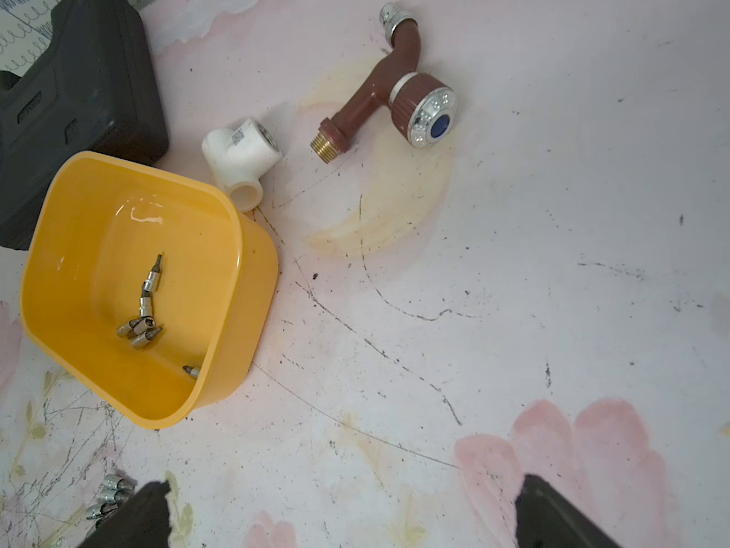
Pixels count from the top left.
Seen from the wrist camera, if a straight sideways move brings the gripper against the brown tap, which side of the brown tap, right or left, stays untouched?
Right
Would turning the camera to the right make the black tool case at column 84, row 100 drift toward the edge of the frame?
Yes
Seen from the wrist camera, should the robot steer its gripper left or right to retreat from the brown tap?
Left
